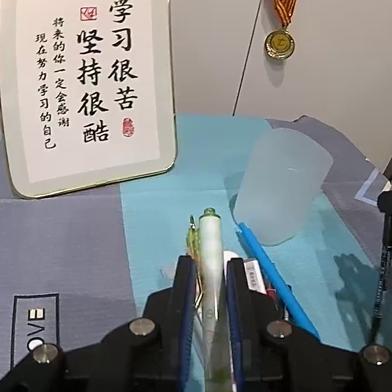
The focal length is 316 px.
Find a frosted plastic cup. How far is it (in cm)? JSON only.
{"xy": [282, 185], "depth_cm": 26.4}
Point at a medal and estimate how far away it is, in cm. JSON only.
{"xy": [279, 41], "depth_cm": 59.5}
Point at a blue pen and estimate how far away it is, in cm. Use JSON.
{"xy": [277, 278], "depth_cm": 25.6}
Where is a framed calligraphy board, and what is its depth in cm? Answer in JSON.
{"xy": [87, 83], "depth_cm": 29.3}
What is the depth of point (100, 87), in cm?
30.2
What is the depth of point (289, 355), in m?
0.07
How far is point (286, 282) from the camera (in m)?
0.28
